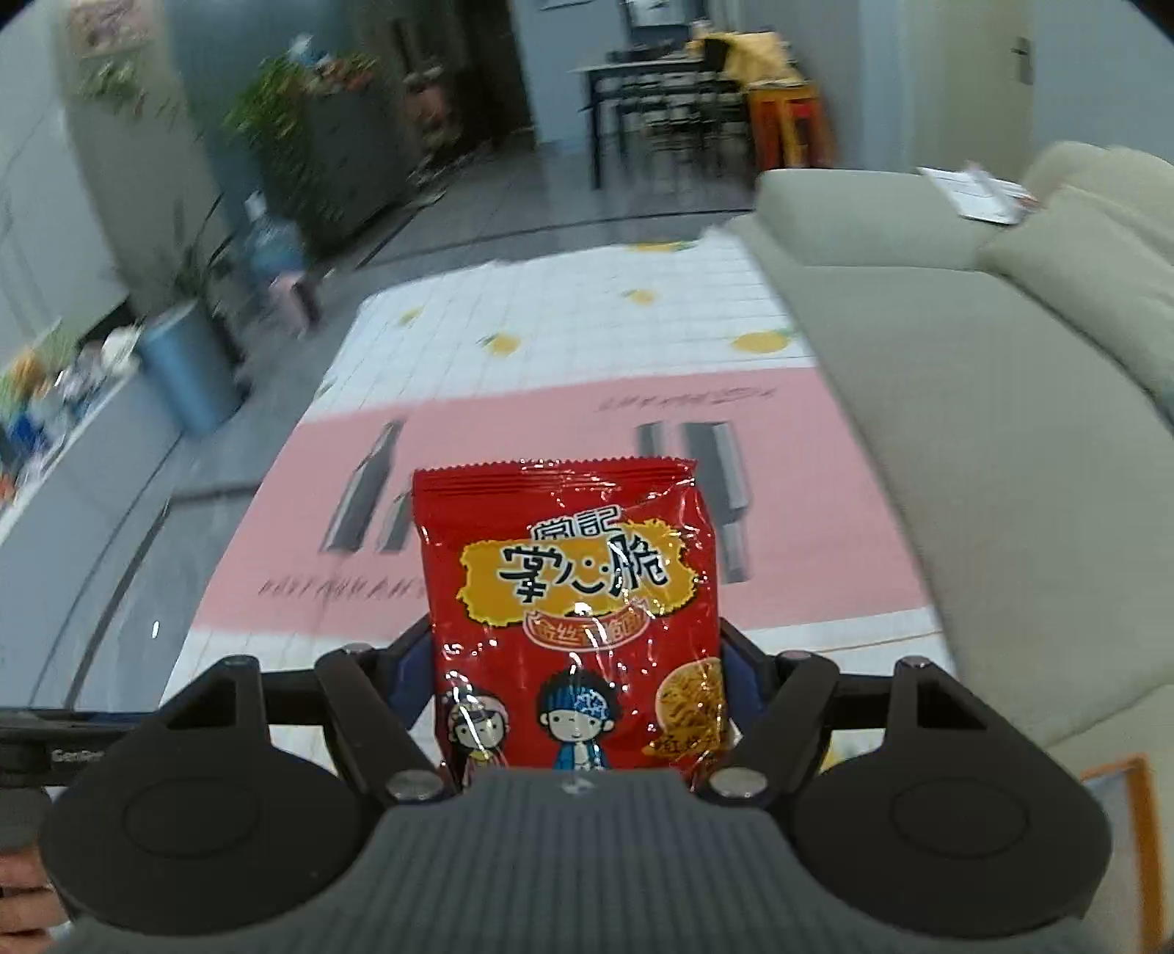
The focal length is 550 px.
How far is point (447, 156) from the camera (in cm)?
389.2
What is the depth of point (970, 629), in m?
0.278
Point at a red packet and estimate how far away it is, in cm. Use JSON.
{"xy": [572, 581], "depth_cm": 11.2}
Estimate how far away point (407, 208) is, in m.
3.085
